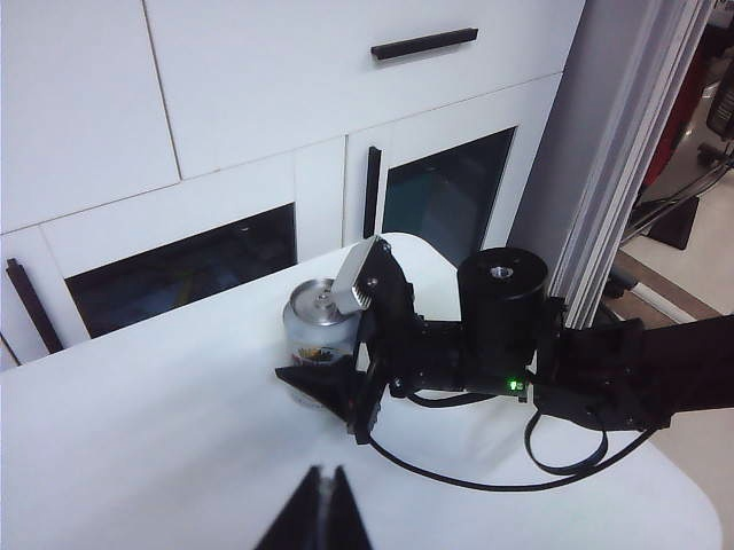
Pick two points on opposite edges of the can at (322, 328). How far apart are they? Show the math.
Actual size ≈ 7.0 cm
Endpoints: (322, 279), (322, 363)
Apparent size = 363 − 279 = 84 px
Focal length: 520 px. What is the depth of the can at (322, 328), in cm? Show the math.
Distance from the camera = focal length × actual size / apparent size = 520 × 7.0 / 84 = 43.3 cm
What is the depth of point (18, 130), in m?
0.414
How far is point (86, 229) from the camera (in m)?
0.501
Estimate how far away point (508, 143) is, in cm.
85.3
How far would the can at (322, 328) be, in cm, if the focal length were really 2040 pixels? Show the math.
Distance from the camera = focal length × actual size / apparent size = 2040 × 7.0 / 84 = 170.0 cm
